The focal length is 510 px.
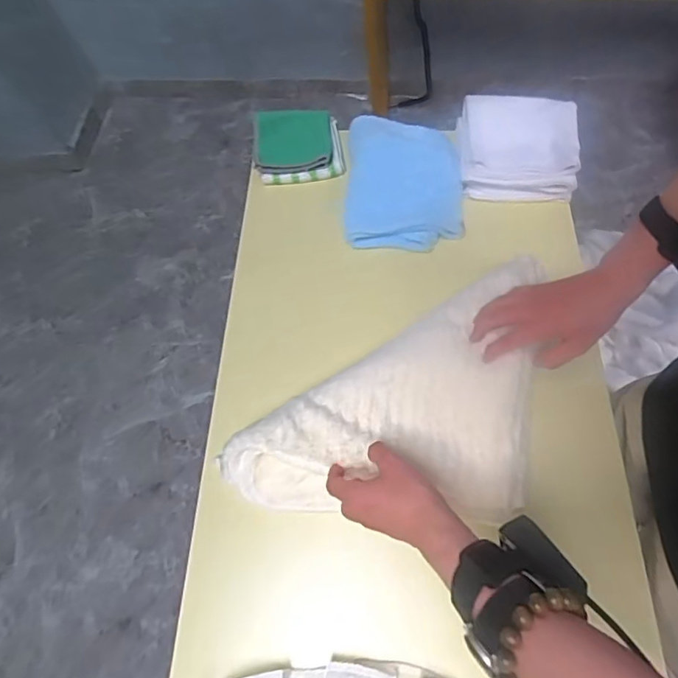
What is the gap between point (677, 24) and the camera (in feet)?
4.810

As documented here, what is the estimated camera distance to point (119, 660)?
1277 mm

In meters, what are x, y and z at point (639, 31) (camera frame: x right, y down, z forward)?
(0.980, -1.004, 1.474)

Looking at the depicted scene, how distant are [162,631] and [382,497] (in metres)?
1.067

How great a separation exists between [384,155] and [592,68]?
1323mm

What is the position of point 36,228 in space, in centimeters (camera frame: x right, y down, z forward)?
(-102.5, -39.1, 183.9)

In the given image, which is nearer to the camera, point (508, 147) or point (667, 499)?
point (667, 499)

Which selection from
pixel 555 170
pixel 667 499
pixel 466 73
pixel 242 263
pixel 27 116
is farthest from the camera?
pixel 27 116

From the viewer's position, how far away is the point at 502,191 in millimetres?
731

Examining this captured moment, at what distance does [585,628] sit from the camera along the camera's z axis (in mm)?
297

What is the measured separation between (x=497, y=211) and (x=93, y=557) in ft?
4.116

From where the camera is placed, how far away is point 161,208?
1.803 meters

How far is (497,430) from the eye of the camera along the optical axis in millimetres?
525

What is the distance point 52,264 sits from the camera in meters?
1.777

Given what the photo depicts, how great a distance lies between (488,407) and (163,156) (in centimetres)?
177.5

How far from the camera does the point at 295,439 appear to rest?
0.549 m

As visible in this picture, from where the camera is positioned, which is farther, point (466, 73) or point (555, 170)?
point (466, 73)

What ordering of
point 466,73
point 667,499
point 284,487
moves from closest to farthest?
point 667,499
point 284,487
point 466,73

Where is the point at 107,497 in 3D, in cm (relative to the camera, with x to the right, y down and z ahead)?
(-57.5, 39.1, 141.2)

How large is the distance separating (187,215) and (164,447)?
78.0cm

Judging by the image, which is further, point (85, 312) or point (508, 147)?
point (85, 312)

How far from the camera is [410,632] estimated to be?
582 mm

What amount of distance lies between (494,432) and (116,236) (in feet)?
5.221
